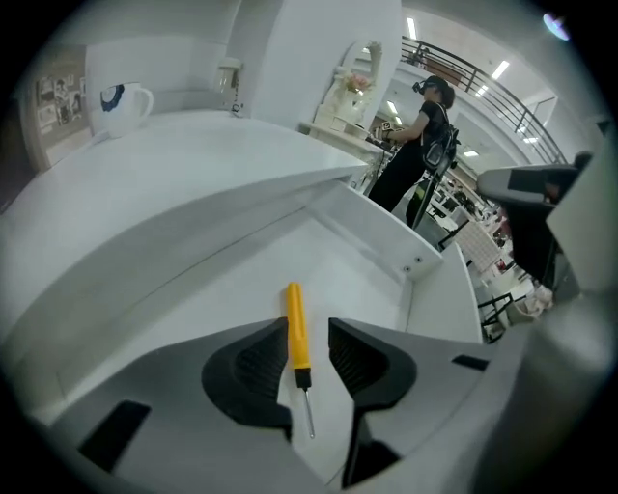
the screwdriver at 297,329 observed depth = 13.9 cm
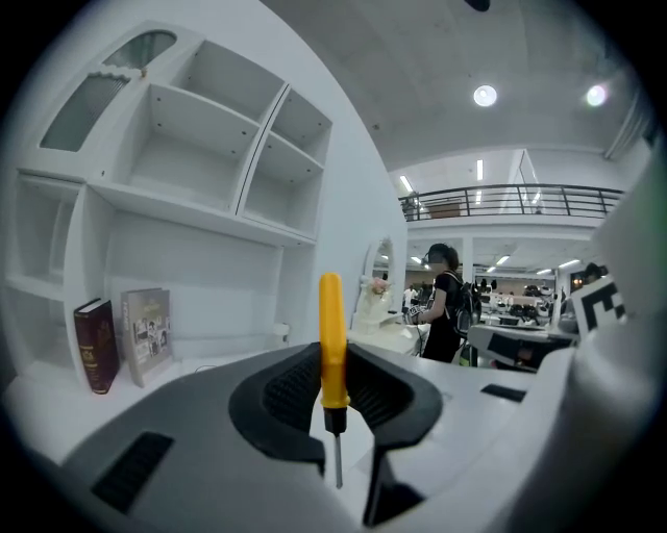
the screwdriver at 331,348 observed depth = 10.1 cm
